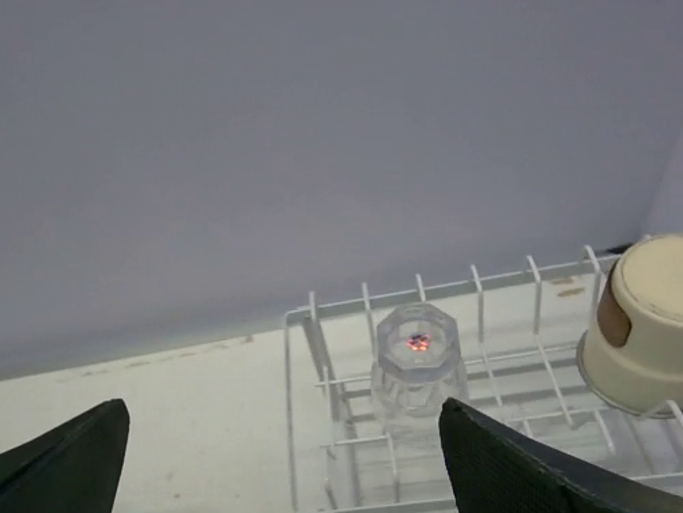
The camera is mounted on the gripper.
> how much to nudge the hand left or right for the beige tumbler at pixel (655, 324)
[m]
0.186 m right
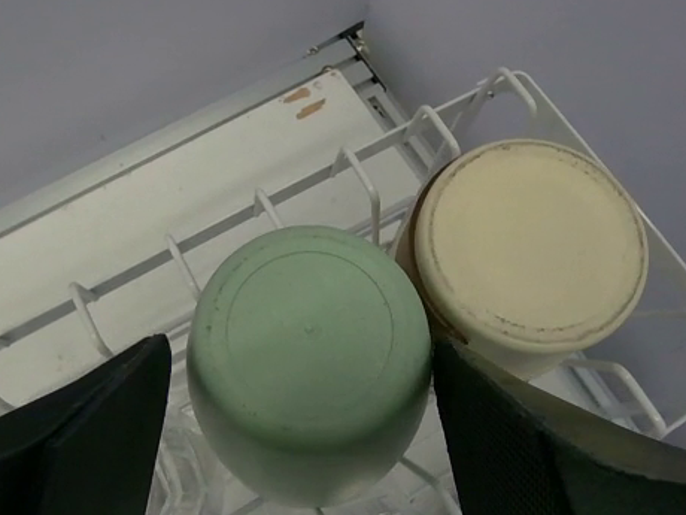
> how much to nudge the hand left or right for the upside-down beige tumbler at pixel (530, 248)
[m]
0.065 m right
